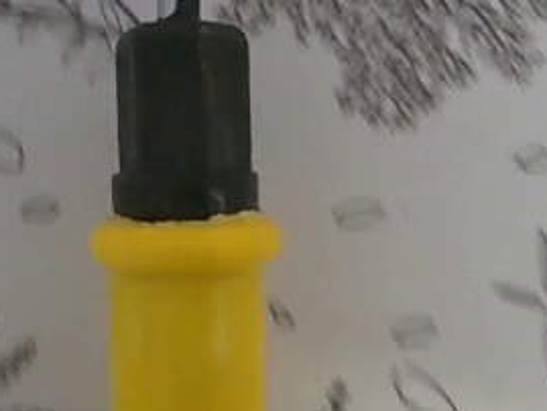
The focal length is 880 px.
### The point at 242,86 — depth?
about 8.9 cm

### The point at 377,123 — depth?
about 10.5 cm

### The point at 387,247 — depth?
about 10.6 cm

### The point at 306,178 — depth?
about 10.4 cm

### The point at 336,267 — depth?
about 10.5 cm

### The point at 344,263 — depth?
about 10.6 cm

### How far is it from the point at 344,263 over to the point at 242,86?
about 2.8 cm

